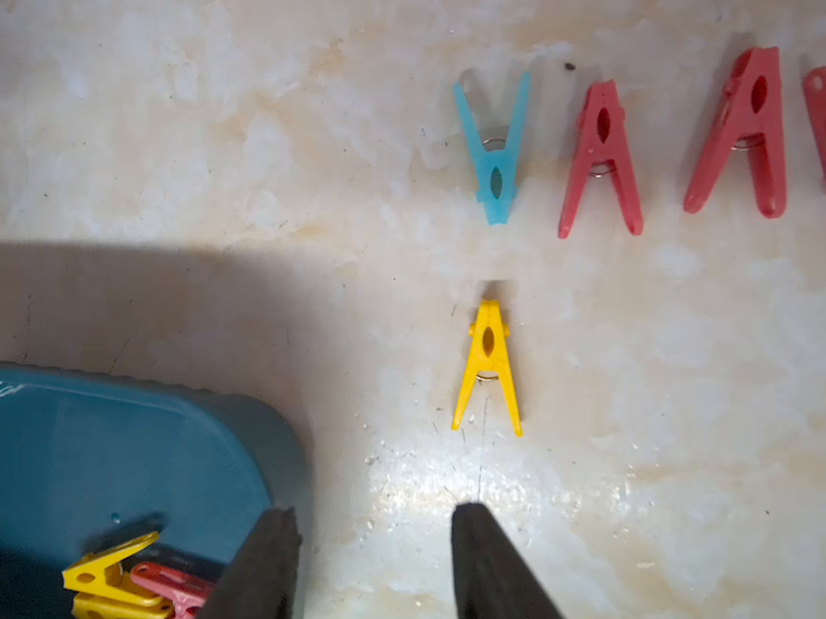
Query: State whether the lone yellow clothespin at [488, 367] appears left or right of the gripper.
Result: right
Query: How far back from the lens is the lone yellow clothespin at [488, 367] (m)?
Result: 0.191
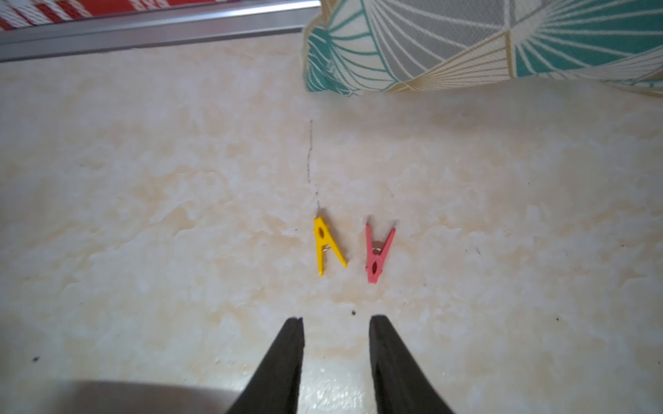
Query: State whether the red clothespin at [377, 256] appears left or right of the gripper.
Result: right
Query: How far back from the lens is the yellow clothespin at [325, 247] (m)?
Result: 0.242
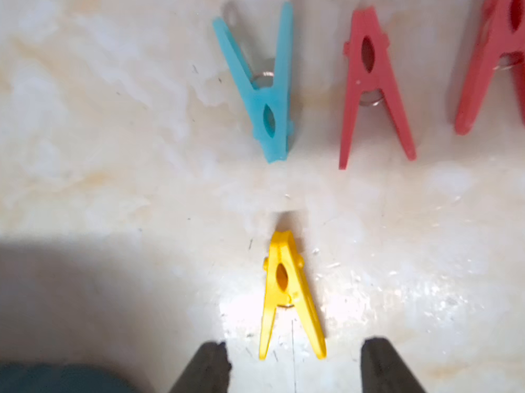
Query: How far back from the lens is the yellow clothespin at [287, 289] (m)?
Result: 0.150
